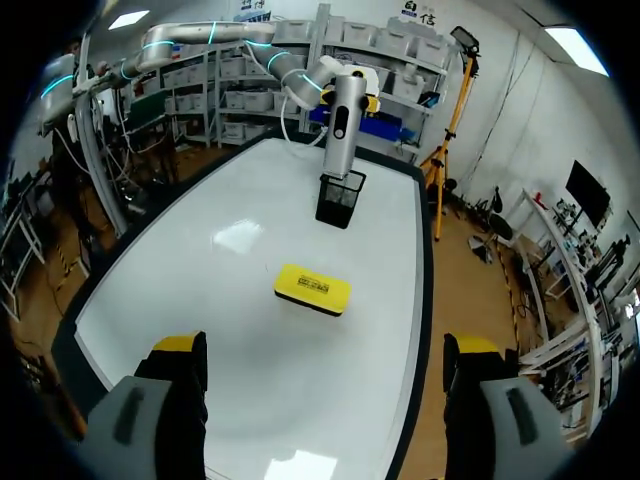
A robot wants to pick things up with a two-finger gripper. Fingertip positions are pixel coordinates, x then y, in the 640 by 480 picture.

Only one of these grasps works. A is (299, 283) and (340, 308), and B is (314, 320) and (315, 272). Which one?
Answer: B

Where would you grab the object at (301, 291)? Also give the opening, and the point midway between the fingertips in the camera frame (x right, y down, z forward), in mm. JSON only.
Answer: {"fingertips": [[303, 318], [328, 275]], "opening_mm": 87, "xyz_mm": [-13, 77, 315]}

